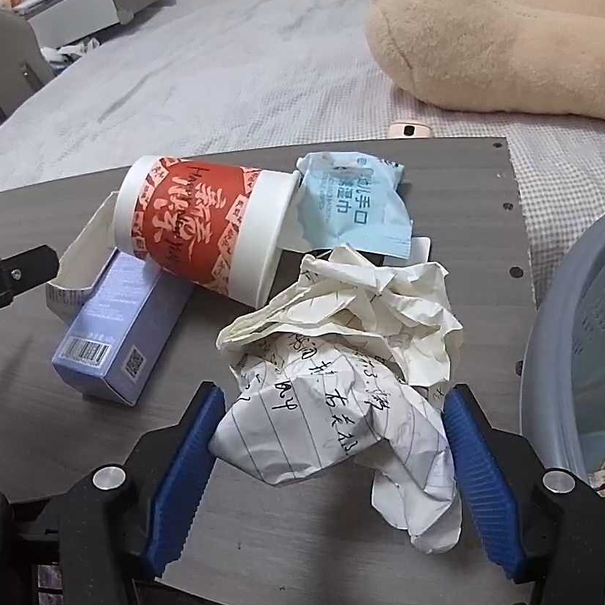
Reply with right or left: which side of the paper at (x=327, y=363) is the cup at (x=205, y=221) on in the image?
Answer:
left
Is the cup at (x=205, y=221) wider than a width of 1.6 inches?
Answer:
yes
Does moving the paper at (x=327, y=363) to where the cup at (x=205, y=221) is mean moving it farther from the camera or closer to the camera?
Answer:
farther
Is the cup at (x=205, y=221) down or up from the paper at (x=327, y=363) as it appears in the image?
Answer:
up
